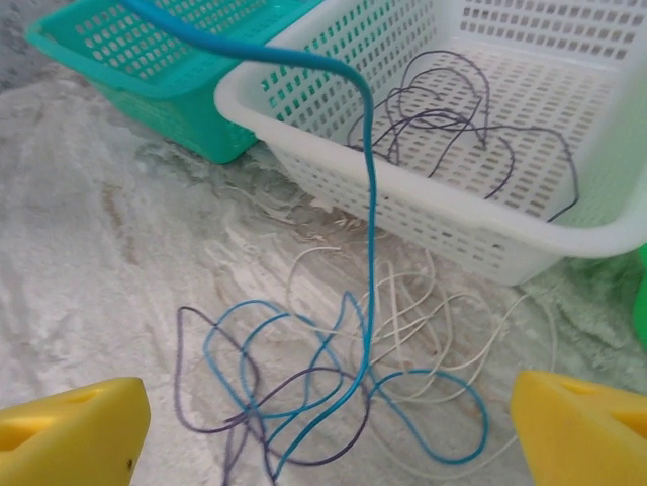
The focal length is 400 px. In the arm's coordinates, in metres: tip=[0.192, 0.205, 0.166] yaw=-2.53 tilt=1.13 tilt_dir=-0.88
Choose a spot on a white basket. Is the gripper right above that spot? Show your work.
White basket: at (425, 223)
Where the gripper would land: below the image
Error right in the image ≈ 0.046 m
Error up in the image ≈ 0.130 m
Image right, in the arm's axes = (cos(yaw), sin(yaw)) = (cos(-2.53), sin(-2.53)) = (-0.819, -0.574)
Image up, in the arm's axes = (-sin(yaw), cos(yaw)) = (0.574, -0.819)
Move = error right × image right + error up × image up = 0.046 × (-0.819, -0.574) + 0.130 × (0.574, -0.819) = (0.037, -0.133) m
New position = tip + move = (0.192, 0.205) + (0.037, -0.133) = (0.229, 0.072) m
Distance to move = √(0.037² + (-0.133)²) = 0.138 m
Lined up (within 0.02 m)? 0.138 ≥ 0.02, so no
